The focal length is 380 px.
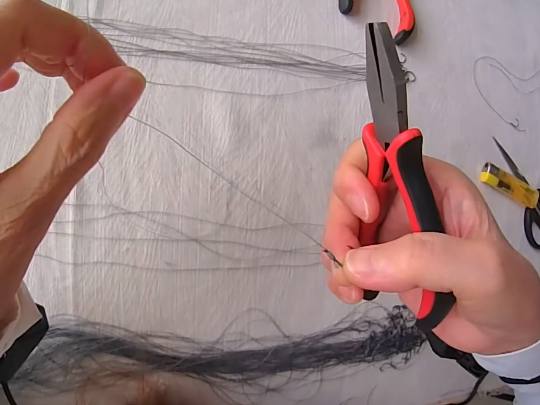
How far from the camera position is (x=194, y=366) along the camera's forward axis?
0.26m

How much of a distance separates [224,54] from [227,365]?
23.3 cm

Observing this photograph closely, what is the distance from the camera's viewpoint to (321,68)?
282 mm

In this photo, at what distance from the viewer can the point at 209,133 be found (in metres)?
0.26

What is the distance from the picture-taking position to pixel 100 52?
9.0 cm

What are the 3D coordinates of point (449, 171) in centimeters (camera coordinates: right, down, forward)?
(7.3, -1.3, 14.2)

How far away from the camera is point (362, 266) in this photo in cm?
12.9

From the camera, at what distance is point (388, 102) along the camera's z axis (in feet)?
0.40

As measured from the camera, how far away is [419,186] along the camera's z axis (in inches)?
5.06

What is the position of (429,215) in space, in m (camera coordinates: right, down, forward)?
(0.059, 0.004, 0.130)

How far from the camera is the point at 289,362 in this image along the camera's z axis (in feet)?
0.92

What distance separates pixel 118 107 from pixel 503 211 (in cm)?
36.7

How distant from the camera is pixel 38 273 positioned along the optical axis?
0.772 ft

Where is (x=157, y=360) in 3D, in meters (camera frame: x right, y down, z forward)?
(-0.083, 0.117, 0.255)

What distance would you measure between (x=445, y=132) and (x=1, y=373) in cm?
40.1
